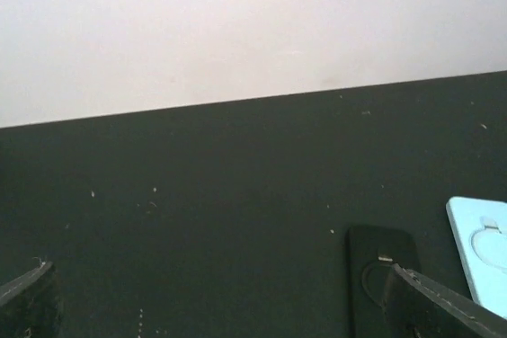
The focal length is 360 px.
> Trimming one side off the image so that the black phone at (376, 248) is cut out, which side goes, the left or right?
right
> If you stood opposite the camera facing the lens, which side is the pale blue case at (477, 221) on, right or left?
left
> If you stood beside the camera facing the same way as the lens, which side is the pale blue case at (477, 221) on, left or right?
right
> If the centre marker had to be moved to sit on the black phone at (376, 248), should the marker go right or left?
right
